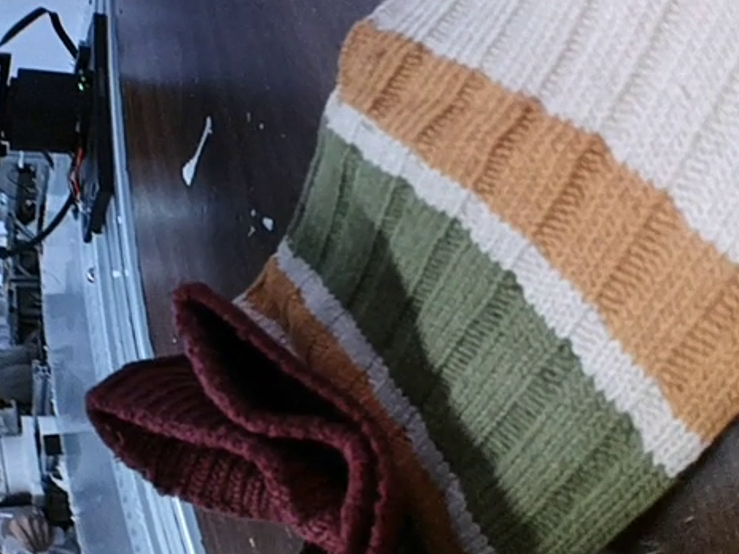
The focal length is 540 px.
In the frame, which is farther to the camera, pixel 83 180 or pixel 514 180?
pixel 83 180

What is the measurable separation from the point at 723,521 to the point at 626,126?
5.5 cm

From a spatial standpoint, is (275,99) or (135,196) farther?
(135,196)

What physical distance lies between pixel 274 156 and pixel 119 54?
0.27 m

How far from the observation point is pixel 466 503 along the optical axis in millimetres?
78

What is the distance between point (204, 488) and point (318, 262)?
2.00 inches

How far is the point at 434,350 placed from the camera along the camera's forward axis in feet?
0.28

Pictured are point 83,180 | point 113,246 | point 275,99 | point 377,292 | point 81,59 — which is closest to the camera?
point 377,292

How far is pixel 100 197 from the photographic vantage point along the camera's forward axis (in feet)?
1.06

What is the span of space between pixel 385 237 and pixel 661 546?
0.224 ft

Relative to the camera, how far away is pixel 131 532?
30.7 cm

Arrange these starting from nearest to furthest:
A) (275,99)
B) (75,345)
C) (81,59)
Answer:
(275,99), (81,59), (75,345)

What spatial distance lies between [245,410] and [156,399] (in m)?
0.02

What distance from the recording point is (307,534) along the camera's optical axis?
0.235 feet

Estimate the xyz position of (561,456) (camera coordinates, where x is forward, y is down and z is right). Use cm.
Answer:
(6.5, 2.4, 2.5)

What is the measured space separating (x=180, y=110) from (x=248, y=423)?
7.24 inches

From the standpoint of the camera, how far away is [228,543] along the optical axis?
188mm

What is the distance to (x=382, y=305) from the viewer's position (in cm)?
9.5

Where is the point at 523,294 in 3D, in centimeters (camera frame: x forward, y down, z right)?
(7.0, 0.2, 2.1)

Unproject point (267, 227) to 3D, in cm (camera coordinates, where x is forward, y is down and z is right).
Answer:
(15.5, -1.4, -3.0)

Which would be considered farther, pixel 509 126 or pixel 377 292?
pixel 377 292

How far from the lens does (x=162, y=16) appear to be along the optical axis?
0.26 m

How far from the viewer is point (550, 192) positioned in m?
0.07
